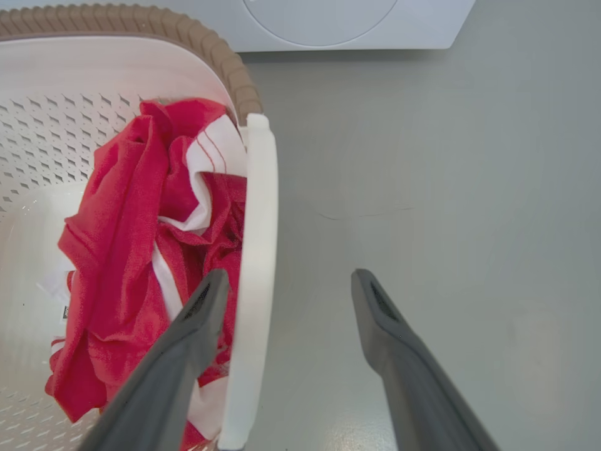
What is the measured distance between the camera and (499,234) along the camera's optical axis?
0.787 feet

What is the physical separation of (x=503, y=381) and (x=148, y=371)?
0.250 m

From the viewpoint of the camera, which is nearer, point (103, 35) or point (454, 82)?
point (103, 35)

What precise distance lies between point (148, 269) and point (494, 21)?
34.0 cm

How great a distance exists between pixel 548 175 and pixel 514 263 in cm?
7.6

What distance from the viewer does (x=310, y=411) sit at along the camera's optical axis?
0.228m

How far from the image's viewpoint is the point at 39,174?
0.797 ft

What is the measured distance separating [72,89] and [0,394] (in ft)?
0.778

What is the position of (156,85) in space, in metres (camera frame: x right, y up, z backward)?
(-0.074, 0.072, -0.154)

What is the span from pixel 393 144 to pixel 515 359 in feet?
0.600

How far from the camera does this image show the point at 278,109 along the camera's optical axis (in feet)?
0.879

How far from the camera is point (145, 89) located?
16.0 cm

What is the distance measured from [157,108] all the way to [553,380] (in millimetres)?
314

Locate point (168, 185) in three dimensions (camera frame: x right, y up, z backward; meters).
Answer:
(-0.065, 0.020, -0.148)

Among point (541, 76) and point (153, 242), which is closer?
point (153, 242)

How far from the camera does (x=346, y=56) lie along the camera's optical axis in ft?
0.898

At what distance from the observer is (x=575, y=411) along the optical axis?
0.701ft

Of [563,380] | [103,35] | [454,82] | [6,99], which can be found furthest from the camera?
[454,82]

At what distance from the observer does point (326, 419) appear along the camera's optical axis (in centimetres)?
22.6

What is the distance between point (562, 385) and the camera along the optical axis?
0.714 ft

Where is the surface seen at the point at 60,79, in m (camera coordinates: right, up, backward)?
(-0.133, 0.081, -0.160)

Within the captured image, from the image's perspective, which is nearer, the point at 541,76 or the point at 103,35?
the point at 103,35

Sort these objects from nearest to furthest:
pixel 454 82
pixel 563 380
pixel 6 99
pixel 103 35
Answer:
pixel 103 35
pixel 6 99
pixel 563 380
pixel 454 82
